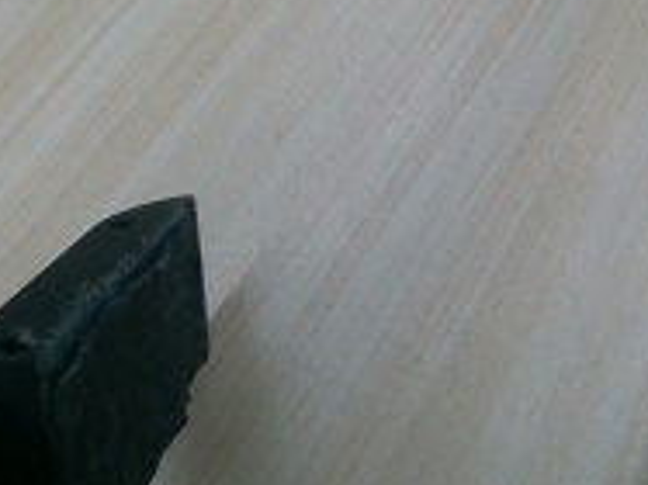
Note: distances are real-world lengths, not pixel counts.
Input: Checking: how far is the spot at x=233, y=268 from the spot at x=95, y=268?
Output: 3.9 cm
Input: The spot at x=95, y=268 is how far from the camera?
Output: 7.5 cm
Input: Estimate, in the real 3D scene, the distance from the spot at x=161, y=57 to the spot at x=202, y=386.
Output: 5.7 cm
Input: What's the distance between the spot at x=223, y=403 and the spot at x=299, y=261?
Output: 2.2 cm
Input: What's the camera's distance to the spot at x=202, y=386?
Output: 10.6 cm
